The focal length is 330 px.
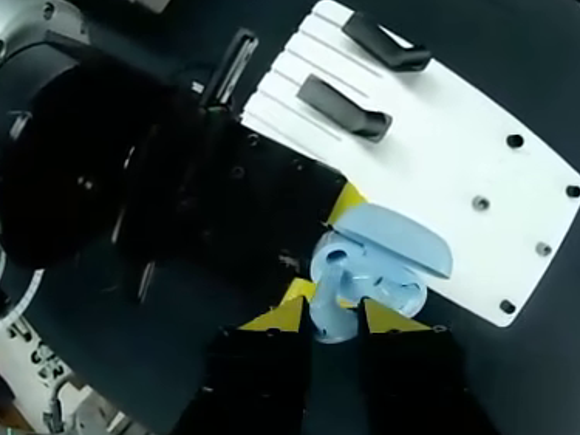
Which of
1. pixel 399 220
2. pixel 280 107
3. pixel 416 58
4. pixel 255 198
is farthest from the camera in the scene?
pixel 280 107

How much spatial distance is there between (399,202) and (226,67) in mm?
171

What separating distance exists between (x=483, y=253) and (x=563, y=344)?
0.170 metres

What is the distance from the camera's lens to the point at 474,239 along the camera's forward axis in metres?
0.234

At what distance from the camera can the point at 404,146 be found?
0.764 feet

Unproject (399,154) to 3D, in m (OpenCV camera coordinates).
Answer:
(0.083, -0.048, 0.234)

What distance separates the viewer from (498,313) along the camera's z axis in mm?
239

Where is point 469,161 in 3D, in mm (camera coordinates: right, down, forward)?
(140, -41, 226)

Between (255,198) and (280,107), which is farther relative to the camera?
(280,107)

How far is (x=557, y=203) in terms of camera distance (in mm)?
216

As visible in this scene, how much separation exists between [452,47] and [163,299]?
349mm

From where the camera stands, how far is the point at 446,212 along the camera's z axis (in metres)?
0.235

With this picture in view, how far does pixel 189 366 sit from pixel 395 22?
0.379 m

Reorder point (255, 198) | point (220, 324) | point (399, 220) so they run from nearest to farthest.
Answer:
point (399, 220) < point (255, 198) < point (220, 324)

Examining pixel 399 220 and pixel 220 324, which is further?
pixel 220 324

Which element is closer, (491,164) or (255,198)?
(255,198)

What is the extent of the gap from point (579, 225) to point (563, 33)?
0.193 metres

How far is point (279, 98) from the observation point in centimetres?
24.3

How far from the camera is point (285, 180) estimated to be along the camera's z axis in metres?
0.127

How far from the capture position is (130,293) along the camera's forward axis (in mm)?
145

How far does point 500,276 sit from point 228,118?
249 mm

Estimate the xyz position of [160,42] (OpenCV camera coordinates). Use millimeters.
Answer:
(-131, -161, 264)

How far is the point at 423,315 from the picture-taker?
0.846 ft
